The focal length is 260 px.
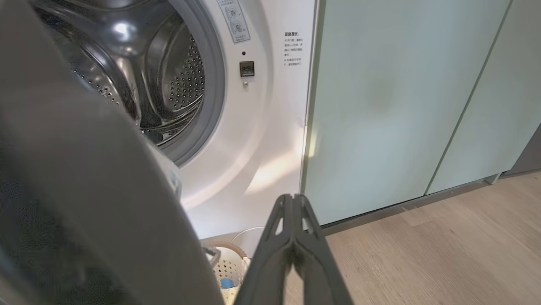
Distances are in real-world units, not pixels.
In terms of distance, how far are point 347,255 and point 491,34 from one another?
605 millimetres

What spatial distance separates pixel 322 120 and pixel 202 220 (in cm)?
29.7

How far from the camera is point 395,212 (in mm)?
821

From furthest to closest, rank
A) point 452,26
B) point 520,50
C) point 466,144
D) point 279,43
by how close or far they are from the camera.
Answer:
point 466,144 → point 520,50 → point 452,26 → point 279,43

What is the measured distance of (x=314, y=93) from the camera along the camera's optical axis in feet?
1.429

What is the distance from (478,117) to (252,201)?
61.3 cm

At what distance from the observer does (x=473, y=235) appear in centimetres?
72.8

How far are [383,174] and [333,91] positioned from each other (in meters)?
0.296

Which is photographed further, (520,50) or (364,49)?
(520,50)

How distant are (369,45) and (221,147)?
0.297m

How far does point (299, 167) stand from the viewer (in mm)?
518

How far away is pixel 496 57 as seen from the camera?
534mm

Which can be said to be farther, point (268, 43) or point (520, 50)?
point (520, 50)

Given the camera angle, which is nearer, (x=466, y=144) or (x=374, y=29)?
(x=374, y=29)

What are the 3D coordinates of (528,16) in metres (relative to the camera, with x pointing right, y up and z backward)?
(0.547, 0.293, -0.499)

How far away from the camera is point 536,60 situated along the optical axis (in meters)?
0.589

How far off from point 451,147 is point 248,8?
0.627 m

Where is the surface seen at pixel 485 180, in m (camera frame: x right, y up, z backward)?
(0.826, -0.107, -0.929)

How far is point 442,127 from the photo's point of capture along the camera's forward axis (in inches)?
23.70

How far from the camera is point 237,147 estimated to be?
467 mm

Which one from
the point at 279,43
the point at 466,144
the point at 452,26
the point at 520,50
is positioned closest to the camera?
the point at 279,43

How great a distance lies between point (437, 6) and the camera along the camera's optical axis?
417mm

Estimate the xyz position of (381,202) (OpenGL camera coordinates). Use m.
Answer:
(0.305, -0.139, -0.699)
